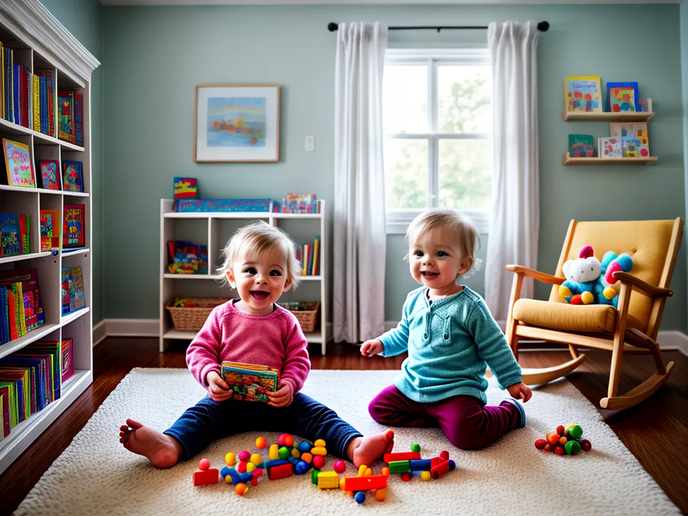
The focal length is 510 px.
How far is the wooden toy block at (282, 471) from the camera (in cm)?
148.9
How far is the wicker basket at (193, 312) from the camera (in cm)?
305.3
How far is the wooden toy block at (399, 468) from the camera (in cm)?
150.8
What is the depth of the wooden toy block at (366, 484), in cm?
140.4
